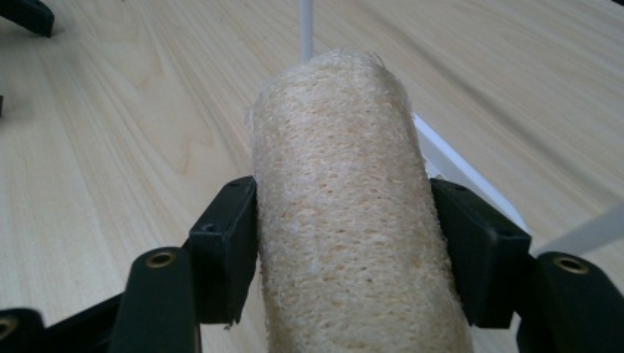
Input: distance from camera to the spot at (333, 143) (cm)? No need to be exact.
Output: 6
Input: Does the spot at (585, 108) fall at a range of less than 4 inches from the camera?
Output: no
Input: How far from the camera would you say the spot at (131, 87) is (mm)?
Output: 216
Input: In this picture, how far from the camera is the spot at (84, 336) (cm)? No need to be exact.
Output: 6
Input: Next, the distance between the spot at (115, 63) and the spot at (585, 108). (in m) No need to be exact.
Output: 0.32
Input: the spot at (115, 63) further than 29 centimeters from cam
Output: no
